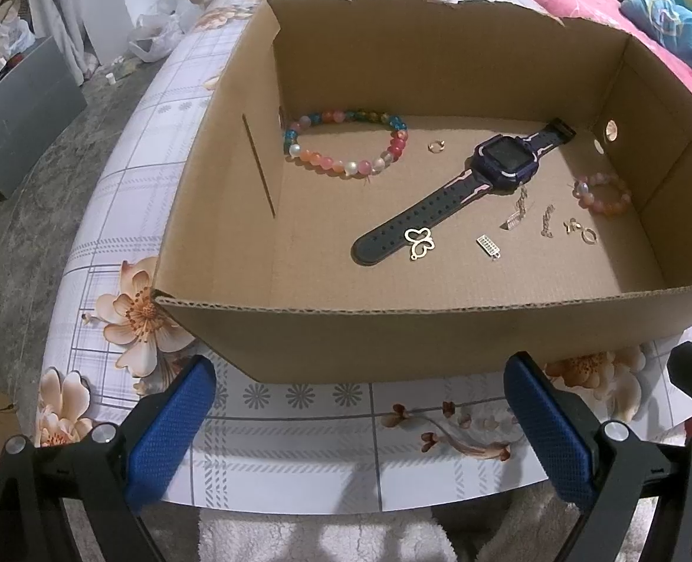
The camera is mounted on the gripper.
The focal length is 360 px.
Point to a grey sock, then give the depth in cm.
I'd need a view that shows the grey sock, and this one doesn't.
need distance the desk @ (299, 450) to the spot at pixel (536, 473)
12.6 centimeters
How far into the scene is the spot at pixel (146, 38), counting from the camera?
115.2 centimeters
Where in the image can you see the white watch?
There isn't a white watch in this view.
